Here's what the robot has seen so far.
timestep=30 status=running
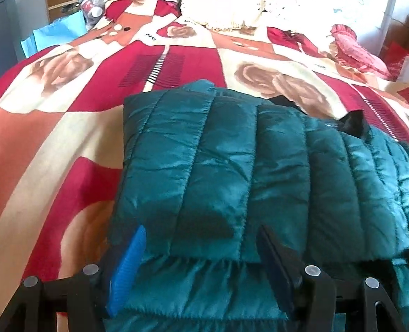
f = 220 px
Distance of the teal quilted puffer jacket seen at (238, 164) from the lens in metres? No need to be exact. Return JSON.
{"answer_m": 0.16}

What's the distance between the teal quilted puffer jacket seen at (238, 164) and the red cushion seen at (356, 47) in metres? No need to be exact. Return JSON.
{"answer_m": 1.05}

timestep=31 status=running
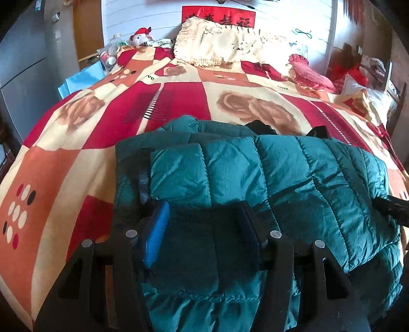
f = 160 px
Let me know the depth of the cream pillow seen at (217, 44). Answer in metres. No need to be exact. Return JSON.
{"answer_m": 0.68}

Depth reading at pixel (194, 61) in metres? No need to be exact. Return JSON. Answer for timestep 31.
{"answer_m": 0.70}

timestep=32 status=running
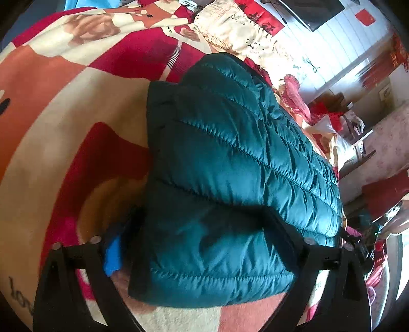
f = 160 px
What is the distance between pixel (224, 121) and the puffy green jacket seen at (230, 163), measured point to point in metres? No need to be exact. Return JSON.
{"answer_m": 0.03}

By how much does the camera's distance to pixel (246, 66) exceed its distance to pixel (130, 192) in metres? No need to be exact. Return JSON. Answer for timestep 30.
{"answer_m": 0.28}

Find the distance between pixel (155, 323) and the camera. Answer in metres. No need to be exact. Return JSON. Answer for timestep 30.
{"answer_m": 0.10}

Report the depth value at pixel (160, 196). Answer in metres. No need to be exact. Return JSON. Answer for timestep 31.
{"answer_m": 0.11}

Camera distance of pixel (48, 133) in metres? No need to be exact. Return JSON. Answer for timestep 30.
{"answer_m": 0.25}

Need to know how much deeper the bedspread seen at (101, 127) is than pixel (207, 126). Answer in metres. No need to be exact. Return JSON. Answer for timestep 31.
{"answer_m": 0.06}

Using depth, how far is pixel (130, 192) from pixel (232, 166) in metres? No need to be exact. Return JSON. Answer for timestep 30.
{"answer_m": 0.08}

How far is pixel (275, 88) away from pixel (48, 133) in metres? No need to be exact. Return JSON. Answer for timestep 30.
{"answer_m": 0.39}

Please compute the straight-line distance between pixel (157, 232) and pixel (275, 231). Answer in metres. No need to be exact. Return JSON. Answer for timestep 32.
{"answer_m": 0.07}

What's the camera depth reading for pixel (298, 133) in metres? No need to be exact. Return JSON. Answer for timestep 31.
{"answer_m": 0.28}

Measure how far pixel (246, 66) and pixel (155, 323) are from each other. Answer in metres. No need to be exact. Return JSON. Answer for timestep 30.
{"answer_m": 0.47}

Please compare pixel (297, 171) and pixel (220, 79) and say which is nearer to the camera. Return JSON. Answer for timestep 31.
{"answer": "pixel (297, 171)"}

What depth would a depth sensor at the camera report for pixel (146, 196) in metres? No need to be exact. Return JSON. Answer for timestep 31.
{"answer_m": 0.11}

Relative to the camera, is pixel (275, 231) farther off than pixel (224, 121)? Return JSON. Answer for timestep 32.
{"answer": false}

